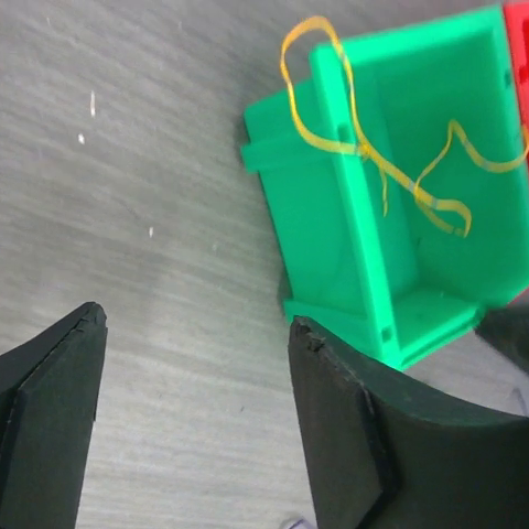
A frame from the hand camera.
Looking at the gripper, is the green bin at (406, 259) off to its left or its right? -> right
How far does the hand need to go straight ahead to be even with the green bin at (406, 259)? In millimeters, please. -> 116mm
